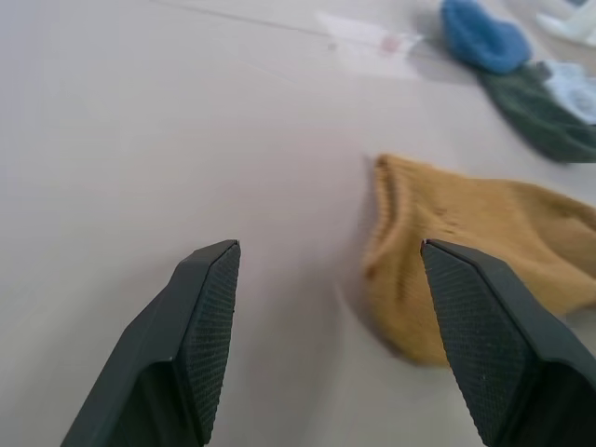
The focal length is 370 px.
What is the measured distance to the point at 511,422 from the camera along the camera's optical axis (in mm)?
62

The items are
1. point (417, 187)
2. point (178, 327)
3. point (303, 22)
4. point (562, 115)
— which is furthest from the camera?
point (562, 115)

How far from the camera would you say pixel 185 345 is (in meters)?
0.06

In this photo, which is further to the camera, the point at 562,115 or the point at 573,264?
the point at 562,115

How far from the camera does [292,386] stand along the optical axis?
0.10 metres

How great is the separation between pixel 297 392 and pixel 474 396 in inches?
1.83

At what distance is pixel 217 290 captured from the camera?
8.1 centimetres

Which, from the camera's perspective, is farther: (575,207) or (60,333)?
(575,207)

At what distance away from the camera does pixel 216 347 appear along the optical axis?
78 millimetres

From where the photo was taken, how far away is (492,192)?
196mm

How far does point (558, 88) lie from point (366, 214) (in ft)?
1.00

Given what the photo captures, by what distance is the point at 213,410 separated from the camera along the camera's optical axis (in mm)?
74

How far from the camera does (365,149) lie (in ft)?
0.59

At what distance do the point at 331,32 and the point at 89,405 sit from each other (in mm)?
250

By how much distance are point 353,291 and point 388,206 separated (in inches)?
1.94

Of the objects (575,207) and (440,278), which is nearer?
(440,278)

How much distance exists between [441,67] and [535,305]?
0.882ft

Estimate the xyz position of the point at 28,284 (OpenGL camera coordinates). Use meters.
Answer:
(-0.069, -0.015, -0.092)

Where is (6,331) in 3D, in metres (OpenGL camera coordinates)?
(-0.068, -0.025, -0.085)

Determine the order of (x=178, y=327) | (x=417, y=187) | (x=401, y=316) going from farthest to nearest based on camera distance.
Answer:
(x=417, y=187) > (x=401, y=316) > (x=178, y=327)

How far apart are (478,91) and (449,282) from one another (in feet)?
0.83

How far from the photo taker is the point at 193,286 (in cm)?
7.4

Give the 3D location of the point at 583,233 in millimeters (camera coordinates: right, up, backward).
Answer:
(152, -4, -194)
